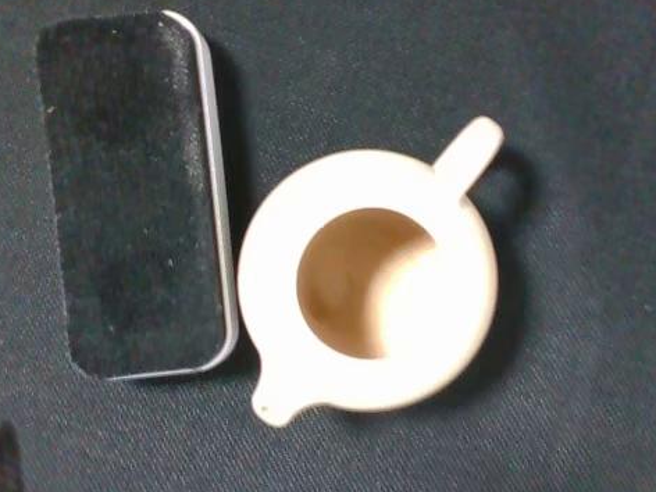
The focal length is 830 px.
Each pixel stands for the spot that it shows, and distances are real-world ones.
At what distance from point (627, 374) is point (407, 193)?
12.2cm

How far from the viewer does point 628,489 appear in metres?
0.32

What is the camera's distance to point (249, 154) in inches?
12.67

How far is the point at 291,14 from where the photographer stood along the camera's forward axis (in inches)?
12.70

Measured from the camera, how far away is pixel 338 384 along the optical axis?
10.41 inches

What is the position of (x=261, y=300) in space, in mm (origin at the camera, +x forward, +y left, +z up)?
(273, 22, -18)

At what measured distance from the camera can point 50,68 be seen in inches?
11.55

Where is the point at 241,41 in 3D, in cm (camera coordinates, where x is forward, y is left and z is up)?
(32.2, 3.3, 7.8)

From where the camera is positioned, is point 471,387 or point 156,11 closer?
point 156,11

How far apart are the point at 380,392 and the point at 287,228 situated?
6.0cm

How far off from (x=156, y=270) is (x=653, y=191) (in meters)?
0.19

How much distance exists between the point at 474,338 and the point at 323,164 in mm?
75

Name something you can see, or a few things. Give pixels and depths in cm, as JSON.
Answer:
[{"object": "eraser", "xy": [129, 193], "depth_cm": 29.3}, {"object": "teapot", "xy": [369, 285], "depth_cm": 31.4}]

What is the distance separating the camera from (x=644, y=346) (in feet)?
1.06

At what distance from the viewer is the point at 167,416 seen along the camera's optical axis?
321mm

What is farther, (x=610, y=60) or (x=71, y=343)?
(x=610, y=60)

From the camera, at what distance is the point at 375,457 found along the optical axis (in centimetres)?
32.1
